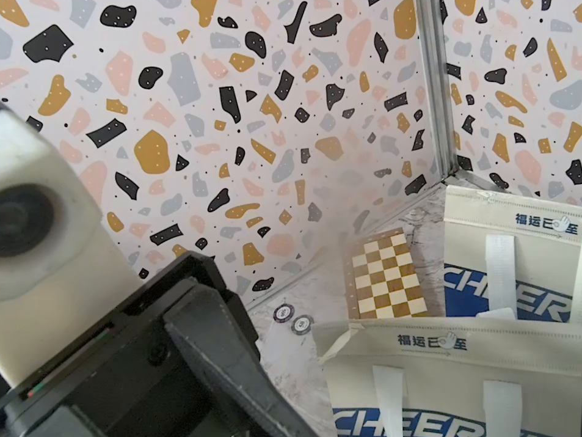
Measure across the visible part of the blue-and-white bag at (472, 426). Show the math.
Physical span: about 19.0 cm
Edges: (335, 418), (579, 433)
Span in pixels = sqrt((579 - 335)^2 + (433 - 418)^2) = 244 px
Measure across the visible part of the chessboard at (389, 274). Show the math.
Physical span: about 11.8 cm
Edges: (346, 280), (415, 271)
Span in pixels = sqrt((415 - 346)^2 + (280 - 271)^2) = 70 px
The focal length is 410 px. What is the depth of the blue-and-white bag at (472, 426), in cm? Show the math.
Depth = focal length * physical span / span in pixels = 410 * 19.0 / 244 = 31.9 cm
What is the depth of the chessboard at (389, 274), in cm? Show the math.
Depth = focal length * physical span / span in pixels = 410 * 11.8 / 70 = 69.1 cm
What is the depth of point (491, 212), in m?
0.392
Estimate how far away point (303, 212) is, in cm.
83.5
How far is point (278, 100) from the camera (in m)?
0.720
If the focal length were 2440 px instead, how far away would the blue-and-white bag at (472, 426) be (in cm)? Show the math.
Depth = focal length * physical span / span in pixels = 2440 * 19.0 / 244 = 190.0 cm
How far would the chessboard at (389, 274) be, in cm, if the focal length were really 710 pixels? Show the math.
Depth = focal length * physical span / span in pixels = 710 * 11.8 / 70 = 119.7 cm
